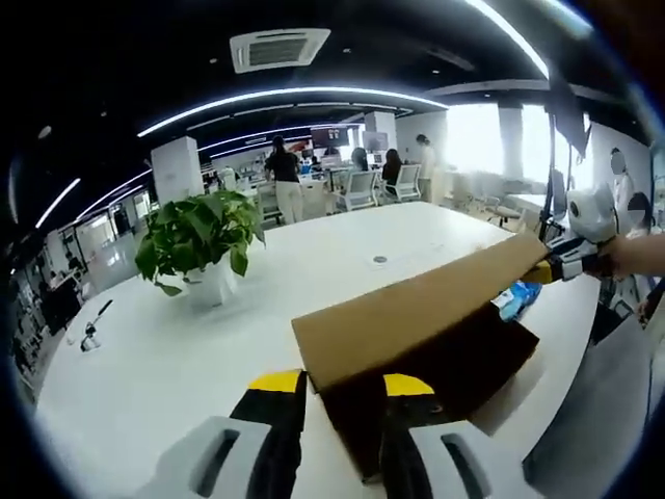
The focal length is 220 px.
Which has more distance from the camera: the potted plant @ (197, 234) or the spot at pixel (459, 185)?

the spot at pixel (459, 185)

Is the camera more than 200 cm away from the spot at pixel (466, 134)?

yes

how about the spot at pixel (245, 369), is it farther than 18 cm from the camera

yes

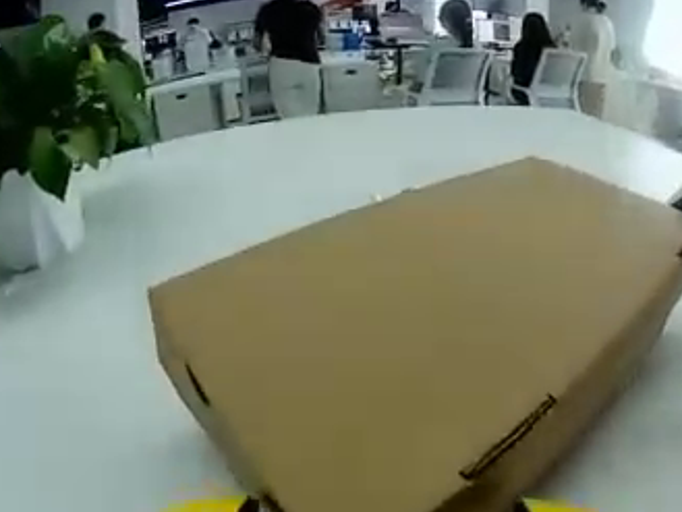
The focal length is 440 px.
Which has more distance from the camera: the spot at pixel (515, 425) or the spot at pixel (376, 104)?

the spot at pixel (376, 104)

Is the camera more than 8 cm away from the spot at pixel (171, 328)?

yes

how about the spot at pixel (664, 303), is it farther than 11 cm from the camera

yes

